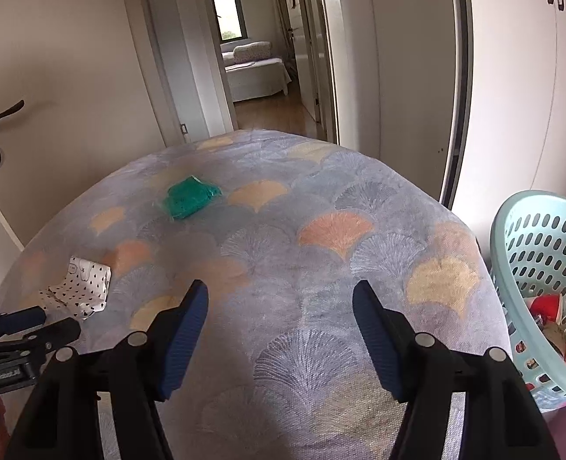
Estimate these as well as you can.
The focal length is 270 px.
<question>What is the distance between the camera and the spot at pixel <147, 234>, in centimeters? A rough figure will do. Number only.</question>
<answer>25</answer>
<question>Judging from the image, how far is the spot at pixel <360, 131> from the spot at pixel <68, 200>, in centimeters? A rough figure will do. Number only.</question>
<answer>111</answer>
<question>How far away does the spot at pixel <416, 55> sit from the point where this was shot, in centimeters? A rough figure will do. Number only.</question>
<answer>57</answer>
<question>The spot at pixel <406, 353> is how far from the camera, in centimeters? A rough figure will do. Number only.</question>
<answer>7</answer>
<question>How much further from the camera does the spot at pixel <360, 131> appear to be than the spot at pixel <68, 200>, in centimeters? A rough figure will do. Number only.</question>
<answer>52</answer>
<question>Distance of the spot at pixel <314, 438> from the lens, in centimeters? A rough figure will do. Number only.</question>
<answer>10</answer>
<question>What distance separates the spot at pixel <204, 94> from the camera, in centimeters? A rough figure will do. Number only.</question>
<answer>203</answer>
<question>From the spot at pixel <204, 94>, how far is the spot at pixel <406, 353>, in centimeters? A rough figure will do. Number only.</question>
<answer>240</answer>
